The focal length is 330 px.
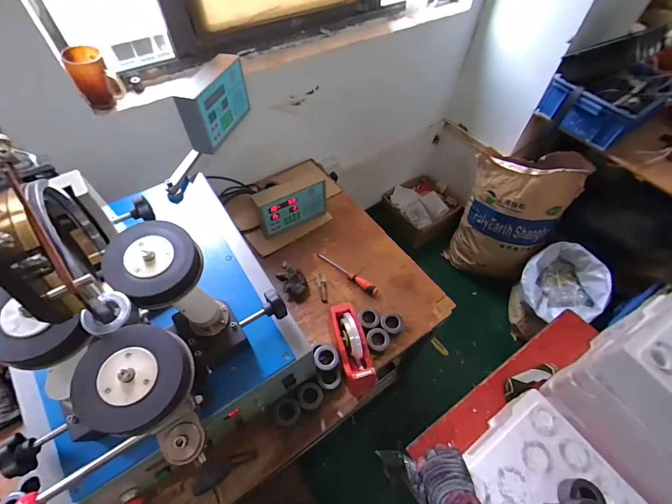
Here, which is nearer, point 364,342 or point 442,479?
point 442,479

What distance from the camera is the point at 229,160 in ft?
3.39

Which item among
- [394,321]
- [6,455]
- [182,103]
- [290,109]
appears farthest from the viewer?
[290,109]

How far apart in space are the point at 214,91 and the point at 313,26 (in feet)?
1.51

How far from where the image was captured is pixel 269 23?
3.173 feet

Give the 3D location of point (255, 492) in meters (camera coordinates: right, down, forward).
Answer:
(-0.285, 0.849, 1.174)

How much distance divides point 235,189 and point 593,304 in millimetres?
1393

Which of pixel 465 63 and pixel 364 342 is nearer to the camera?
pixel 364 342

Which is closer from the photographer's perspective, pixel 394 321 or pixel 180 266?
pixel 180 266

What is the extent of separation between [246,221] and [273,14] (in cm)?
60.6

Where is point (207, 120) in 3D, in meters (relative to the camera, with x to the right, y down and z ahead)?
(-0.307, -0.315, 0.797)

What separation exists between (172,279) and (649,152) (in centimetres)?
155.6

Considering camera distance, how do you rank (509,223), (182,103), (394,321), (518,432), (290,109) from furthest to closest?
(509,223)
(290,109)
(394,321)
(182,103)
(518,432)

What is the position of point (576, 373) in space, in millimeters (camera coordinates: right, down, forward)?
(474, 241, 657)

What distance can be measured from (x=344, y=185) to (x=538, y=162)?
78.9 centimetres

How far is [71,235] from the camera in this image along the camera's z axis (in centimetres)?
57.6

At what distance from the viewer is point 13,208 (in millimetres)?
427

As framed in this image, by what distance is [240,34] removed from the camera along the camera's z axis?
0.94 meters

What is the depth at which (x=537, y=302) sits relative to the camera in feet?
4.43

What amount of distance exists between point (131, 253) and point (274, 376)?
0.36 metres

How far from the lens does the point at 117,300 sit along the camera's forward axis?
47.8 cm

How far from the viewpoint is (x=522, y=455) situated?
622 millimetres

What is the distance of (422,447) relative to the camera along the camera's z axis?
721 mm
